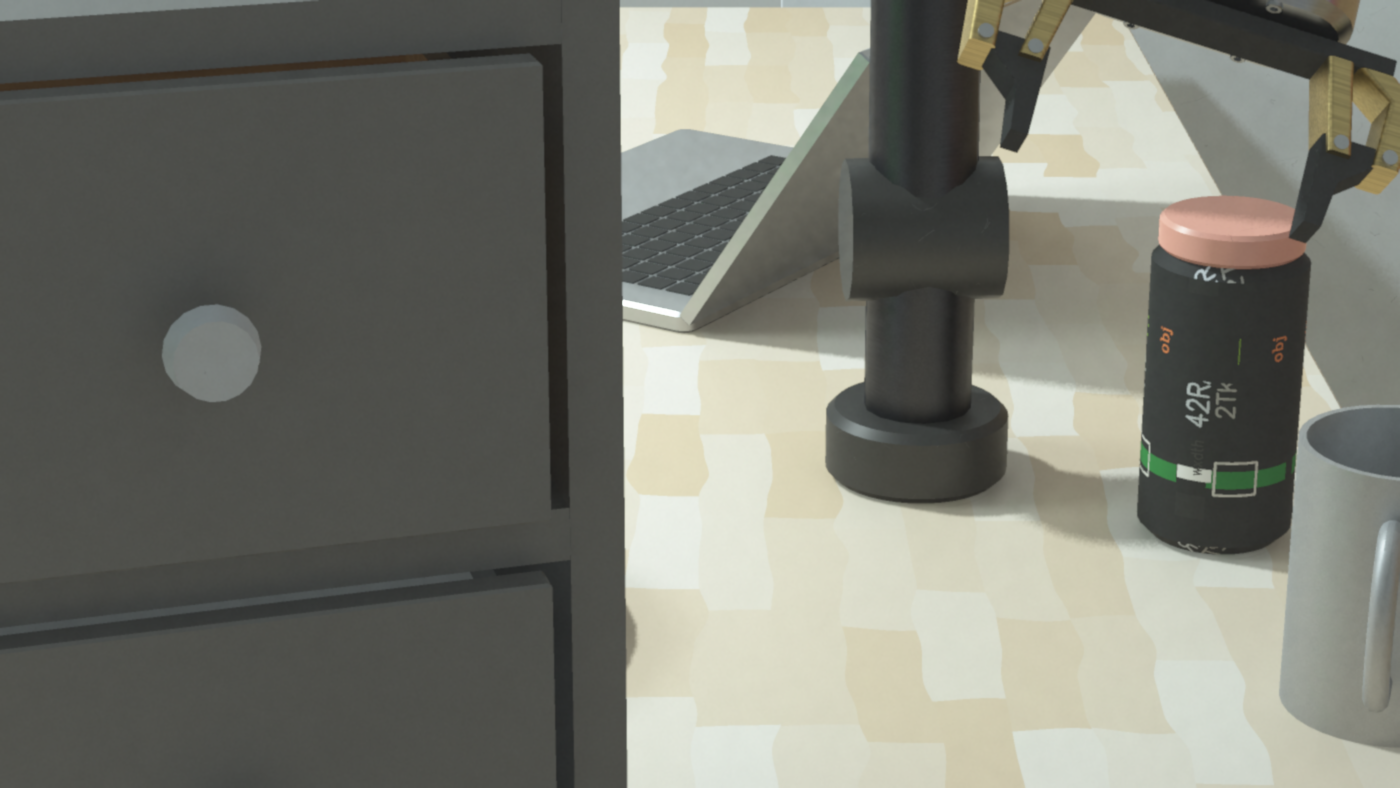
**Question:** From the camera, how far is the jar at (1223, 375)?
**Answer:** Roughly 4.2 feet.

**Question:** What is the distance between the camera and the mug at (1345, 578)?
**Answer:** I'd estimate 3.7 feet.

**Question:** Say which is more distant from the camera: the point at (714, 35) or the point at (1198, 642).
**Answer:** The farther one is the point at (714, 35).

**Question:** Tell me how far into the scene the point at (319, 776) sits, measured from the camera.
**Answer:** That's 3.0 feet.

